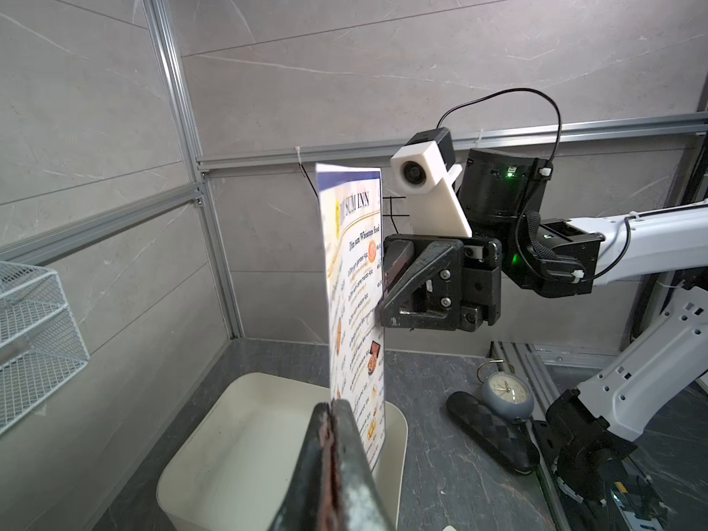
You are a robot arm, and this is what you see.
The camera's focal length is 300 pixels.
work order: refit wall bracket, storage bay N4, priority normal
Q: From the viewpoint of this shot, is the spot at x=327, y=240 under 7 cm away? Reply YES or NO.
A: NO
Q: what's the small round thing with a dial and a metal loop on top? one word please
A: clock
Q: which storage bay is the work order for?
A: it's for storage bay N4.
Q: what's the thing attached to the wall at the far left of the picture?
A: it's a white wire mesh rack.
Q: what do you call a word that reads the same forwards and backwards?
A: a palindrome
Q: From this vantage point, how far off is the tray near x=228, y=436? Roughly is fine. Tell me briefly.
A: I'd say 59 cm.
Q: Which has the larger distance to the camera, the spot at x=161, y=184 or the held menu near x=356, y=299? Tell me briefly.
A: The spot at x=161, y=184 is further.
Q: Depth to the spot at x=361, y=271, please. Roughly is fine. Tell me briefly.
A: 17 cm or so.
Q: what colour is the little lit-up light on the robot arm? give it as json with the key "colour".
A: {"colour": "green"}
